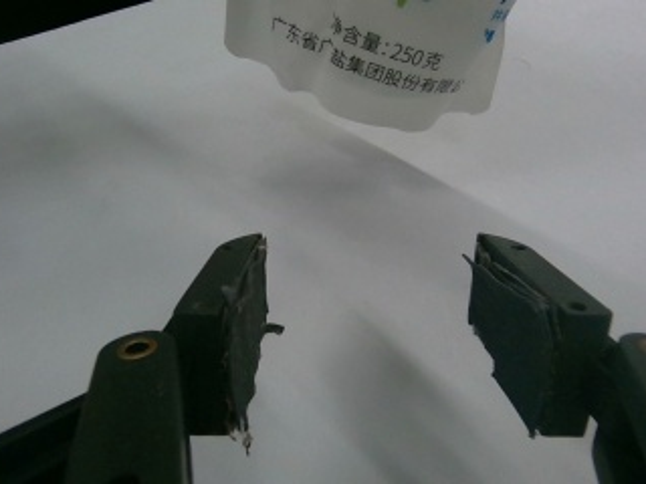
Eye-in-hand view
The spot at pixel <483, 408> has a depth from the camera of 5 in.
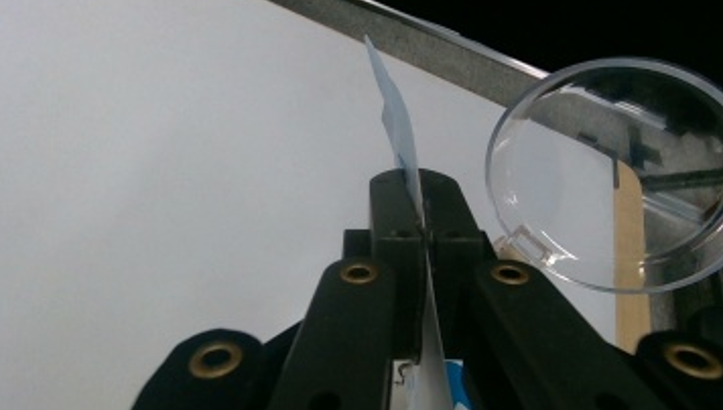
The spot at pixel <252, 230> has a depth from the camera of 10 in.
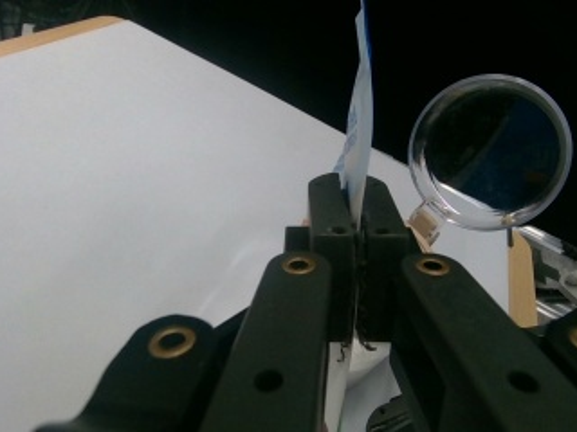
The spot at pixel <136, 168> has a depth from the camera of 12 in.
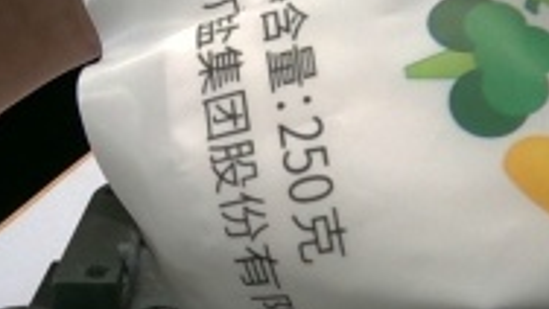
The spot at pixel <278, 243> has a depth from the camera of 3 in.
